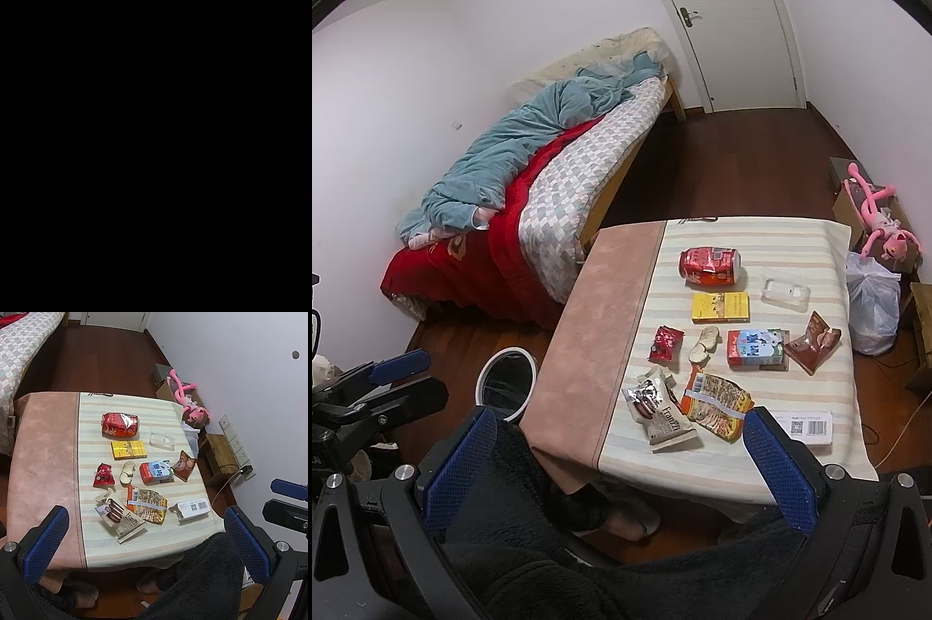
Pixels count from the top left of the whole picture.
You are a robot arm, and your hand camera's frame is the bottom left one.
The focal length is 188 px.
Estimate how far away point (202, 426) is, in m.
1.28
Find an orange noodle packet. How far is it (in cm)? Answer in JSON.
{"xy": [148, 504], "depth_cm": 47.0}
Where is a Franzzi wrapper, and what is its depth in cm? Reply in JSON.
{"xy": [123, 517], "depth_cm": 40.0}
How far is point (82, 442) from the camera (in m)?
0.53
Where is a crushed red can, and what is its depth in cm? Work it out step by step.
Location: (119, 425)
Edge pixels: (101, 423), (138, 427)
Size in pixels = √((138 - 101)² + (427 - 423)²) = 37 px
Physical size ≈ 11.4 cm
Distance = focal length × physical size / size in pixels = 188 × 11.4 / 37 = 57.9 cm
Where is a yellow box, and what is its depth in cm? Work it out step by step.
Location: (129, 449)
Edge pixels: (111, 450), (144, 448)
Size in pixels = √((144 - 111)² + (450 - 448)²) = 33 px
Physical size ≈ 10.3 cm
Distance = focal length × physical size / size in pixels = 188 × 10.3 / 33 = 58.7 cm
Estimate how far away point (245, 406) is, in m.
1.00
